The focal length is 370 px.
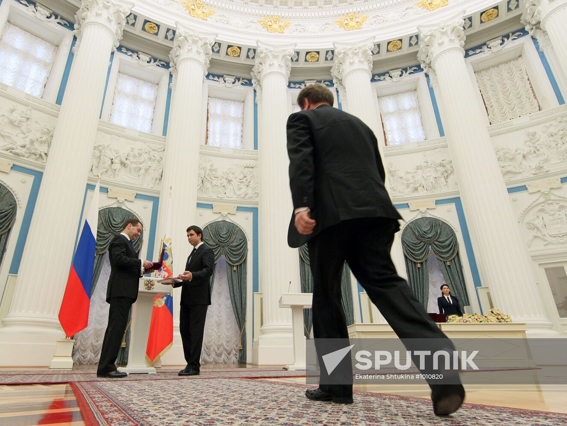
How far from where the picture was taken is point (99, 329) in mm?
7652

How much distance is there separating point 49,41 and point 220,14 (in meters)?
4.67

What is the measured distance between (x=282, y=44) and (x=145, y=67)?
3.98 meters

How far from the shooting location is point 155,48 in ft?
34.6

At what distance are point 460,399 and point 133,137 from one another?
9.71 m

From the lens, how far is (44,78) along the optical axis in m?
8.94

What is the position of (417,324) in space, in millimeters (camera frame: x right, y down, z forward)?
(475, 395, 1288)

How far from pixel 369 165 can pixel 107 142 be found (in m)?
8.96

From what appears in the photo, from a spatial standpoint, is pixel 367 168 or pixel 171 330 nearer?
pixel 367 168

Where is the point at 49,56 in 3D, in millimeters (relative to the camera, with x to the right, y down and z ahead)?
(-5924, -3957, 9275)

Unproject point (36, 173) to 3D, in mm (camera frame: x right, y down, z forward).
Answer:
(-5264, -846, 7803)

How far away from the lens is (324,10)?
11.6 meters

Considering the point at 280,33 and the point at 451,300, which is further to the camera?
the point at 280,33

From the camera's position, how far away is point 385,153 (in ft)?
34.2

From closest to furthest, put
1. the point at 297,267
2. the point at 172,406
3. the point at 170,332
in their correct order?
1. the point at 172,406
2. the point at 170,332
3. the point at 297,267

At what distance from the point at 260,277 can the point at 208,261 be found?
5.25 meters

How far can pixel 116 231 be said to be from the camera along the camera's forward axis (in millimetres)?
8203

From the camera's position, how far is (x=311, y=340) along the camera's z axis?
6150mm

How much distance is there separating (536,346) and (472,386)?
20.0 feet

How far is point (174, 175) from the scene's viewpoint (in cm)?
845

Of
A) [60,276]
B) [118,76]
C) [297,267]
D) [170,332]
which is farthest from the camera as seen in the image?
[118,76]

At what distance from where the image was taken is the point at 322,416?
114 cm

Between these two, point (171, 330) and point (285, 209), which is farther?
point (285, 209)
